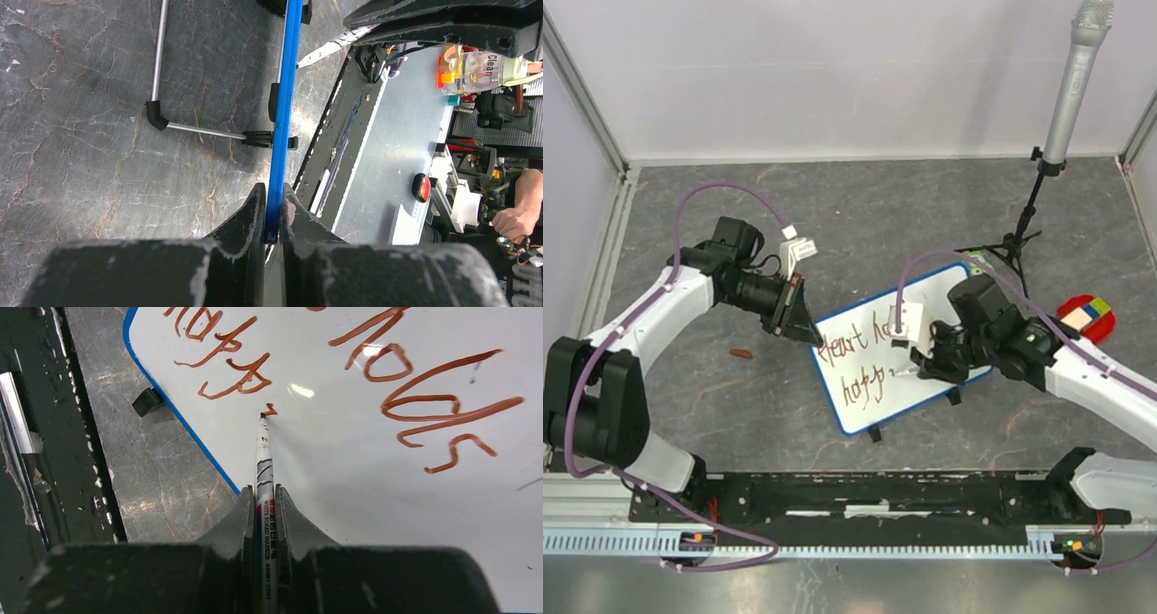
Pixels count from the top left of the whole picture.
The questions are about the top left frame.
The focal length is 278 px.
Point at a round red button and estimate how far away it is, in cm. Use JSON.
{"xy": [420, 187], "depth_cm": 67.3}
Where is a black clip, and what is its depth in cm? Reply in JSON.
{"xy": [266, 138], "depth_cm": 31.1}
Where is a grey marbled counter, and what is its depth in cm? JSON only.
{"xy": [77, 159], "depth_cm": 19.7}
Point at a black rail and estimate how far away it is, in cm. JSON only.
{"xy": [335, 134], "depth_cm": 43.1}
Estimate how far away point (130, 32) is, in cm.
21.4
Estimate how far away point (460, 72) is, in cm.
79.6
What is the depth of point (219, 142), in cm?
28.1
